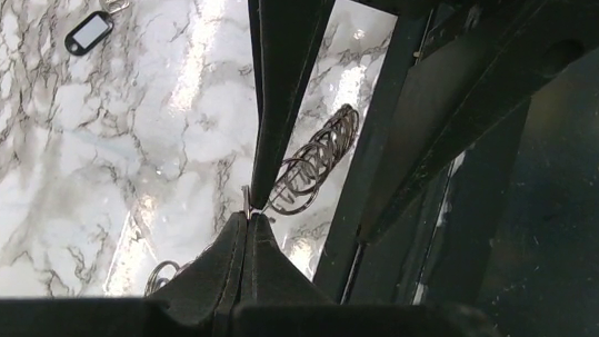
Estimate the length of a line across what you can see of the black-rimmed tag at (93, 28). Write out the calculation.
Physical size ≈ 4.8 cm
Edge pixels: (69, 50), (109, 15)
Size in the image = √((109 - 69)² + (50 - 15)²) = 53 px
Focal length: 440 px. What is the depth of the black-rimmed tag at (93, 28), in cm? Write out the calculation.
Distance = focal length × physical size / size in the image = 440 × 4.8 / 53 = 39.8 cm
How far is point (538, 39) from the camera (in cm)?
9.1
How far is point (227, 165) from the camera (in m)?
0.402
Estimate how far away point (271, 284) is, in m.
0.085
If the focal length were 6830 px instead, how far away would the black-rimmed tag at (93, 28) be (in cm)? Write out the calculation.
Distance = focal length × physical size / size in the image = 6830 × 4.8 / 53 = 618.6 cm
